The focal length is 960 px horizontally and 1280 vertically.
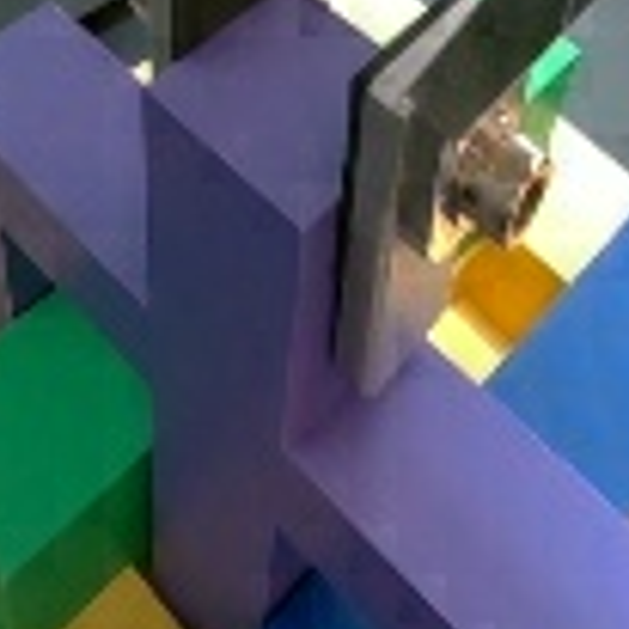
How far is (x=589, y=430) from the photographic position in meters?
0.206

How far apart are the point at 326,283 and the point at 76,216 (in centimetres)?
5.9

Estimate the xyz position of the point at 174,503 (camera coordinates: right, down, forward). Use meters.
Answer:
(-0.027, 0.027, 0.180)

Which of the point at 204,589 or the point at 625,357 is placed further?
the point at 625,357

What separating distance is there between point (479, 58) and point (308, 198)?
26mm

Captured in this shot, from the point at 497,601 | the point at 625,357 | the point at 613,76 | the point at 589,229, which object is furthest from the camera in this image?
the point at 613,76

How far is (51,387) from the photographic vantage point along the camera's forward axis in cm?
18.7

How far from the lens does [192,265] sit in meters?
0.141

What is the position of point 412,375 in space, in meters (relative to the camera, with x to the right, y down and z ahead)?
(0.016, 0.008, 0.157)

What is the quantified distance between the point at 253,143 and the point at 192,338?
3.0 cm

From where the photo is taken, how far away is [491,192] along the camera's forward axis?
11.3cm

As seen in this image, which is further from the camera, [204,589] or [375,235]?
[204,589]

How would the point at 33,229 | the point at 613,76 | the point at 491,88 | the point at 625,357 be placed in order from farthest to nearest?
the point at 613,76 > the point at 625,357 > the point at 33,229 > the point at 491,88

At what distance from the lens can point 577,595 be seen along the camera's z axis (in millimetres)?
138

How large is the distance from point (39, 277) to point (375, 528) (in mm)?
98

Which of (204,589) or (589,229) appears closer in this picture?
(204,589)

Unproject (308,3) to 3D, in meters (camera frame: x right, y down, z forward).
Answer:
(-0.001, -0.035, 0.148)

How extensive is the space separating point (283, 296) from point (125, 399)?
0.071 m

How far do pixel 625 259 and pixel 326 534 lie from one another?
0.402 feet

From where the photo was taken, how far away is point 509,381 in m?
0.210

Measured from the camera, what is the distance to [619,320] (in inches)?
8.92

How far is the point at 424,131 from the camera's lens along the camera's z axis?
11.2 centimetres

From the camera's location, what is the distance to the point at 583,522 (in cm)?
14.5
